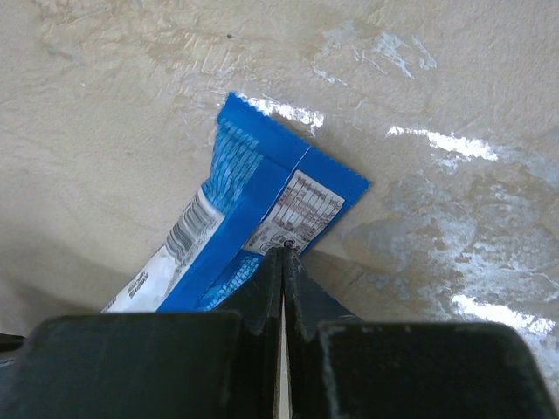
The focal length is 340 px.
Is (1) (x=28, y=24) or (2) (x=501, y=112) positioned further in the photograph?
(1) (x=28, y=24)

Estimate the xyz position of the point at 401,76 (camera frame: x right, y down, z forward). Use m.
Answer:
(0.045, -0.054, 0.134)

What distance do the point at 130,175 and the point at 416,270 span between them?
145 millimetres

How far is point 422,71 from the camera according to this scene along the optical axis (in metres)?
0.131

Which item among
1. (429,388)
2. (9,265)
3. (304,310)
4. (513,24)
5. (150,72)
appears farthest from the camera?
(9,265)

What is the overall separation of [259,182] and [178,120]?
0.199ft

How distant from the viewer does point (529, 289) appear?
0.132 metres

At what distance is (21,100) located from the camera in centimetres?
18.9

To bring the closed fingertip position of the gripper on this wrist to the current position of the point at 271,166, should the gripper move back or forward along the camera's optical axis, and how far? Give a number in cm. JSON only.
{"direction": "back", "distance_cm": 1.8}

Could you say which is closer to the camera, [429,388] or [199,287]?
[429,388]

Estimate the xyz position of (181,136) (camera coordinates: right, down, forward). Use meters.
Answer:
(-0.050, -0.037, 0.164)

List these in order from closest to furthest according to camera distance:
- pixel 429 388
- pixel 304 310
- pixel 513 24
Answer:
pixel 429 388
pixel 304 310
pixel 513 24

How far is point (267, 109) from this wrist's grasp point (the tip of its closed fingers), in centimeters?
6.4

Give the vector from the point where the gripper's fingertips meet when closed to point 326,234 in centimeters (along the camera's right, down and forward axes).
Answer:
(1.9, -0.9, 0.2)

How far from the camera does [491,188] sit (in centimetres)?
13.1

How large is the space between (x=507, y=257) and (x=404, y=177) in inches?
1.97

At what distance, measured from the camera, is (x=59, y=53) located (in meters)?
0.177

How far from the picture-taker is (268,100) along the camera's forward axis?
150 millimetres

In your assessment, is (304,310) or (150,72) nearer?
(304,310)

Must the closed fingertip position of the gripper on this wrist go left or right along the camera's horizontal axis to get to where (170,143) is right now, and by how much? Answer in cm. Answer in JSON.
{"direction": "left", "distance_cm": 5.5}

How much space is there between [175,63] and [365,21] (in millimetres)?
87

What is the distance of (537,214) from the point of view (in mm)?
127

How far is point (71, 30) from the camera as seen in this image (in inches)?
6.82

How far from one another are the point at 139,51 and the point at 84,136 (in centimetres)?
5.4

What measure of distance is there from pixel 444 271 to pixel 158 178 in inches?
5.44

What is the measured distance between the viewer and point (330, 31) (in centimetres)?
13.9

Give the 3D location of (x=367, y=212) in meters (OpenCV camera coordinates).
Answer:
(0.034, -0.001, 0.145)
